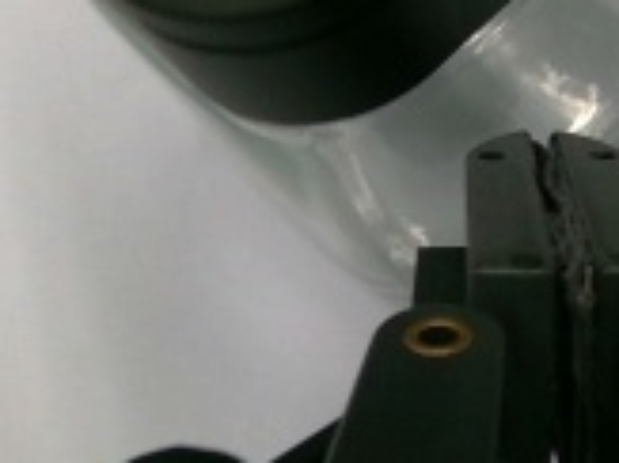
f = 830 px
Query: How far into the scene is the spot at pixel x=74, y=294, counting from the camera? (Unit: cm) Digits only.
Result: 16.1
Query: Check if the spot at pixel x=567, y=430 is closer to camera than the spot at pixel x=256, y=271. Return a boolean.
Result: True
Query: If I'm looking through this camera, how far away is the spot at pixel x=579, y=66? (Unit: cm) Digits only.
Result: 14.5
